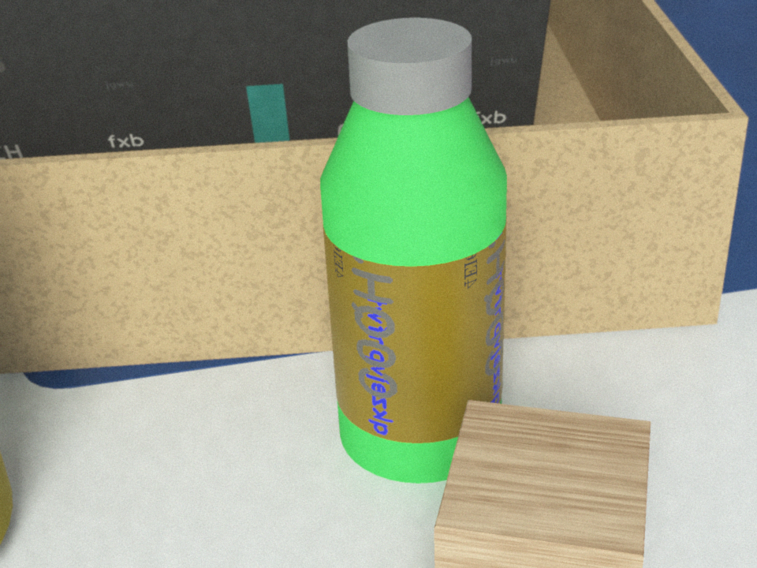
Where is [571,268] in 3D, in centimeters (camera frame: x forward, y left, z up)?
(35.8, -6.2, 0.5)

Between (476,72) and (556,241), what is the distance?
0.10m

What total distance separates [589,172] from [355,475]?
0.377ft

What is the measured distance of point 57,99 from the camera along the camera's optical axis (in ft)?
1.38

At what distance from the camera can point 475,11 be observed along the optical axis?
0.40 meters

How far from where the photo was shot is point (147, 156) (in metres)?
0.33

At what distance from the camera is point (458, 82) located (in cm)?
26.6

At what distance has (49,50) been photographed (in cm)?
40.0

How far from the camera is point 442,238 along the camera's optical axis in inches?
10.78

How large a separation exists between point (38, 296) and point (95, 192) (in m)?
0.04

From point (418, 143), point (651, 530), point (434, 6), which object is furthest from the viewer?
point (434, 6)

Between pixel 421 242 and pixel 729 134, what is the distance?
0.388 feet

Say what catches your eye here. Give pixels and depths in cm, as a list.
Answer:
- block [544, 491]: 24.9 cm

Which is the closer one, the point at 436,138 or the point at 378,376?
the point at 436,138

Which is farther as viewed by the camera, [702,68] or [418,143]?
[702,68]

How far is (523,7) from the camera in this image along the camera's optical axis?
0.40 metres

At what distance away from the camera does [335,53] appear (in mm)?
411

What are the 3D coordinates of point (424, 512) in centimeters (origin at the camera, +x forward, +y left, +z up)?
(30.7, -1.3, -6.3)
